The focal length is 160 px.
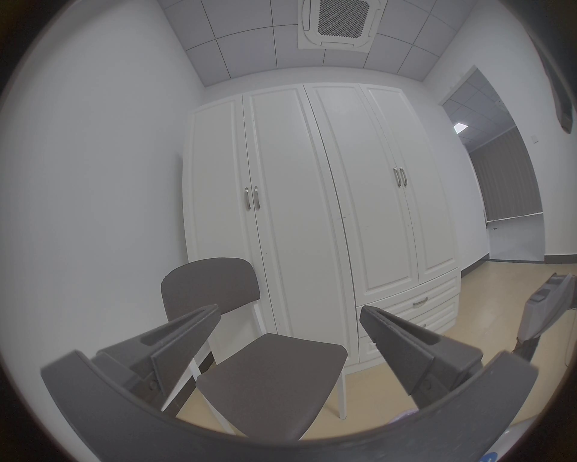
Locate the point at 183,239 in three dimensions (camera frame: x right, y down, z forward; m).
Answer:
(-0.768, 0.061, 1.009)

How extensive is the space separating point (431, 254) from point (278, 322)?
915 millimetres

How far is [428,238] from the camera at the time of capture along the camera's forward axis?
2.280 ft

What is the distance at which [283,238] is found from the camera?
71.4cm

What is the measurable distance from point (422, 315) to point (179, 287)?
3.886ft

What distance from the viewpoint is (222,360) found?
0.67 metres

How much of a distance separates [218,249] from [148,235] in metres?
0.45

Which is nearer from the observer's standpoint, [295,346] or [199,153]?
[295,346]

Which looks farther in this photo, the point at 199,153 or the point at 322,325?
the point at 199,153

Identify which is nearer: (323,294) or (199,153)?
(323,294)

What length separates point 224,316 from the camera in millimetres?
682

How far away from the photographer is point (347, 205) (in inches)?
28.26

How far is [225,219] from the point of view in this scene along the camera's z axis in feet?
2.38

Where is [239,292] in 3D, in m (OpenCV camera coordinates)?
(-0.192, 0.241, 0.574)

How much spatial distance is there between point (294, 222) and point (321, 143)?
448mm

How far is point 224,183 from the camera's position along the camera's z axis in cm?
73.9

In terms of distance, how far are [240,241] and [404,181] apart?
93.3 centimetres

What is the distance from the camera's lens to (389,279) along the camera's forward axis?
2.256ft

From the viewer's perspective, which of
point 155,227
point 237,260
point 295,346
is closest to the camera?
point 295,346

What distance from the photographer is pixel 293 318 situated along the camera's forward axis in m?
0.69

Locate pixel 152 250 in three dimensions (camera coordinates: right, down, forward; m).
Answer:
(-0.762, 0.107, 0.693)

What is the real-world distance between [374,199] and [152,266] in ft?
4.04

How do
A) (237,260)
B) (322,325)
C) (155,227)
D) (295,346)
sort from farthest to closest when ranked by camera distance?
(155,227) → (322,325) → (237,260) → (295,346)
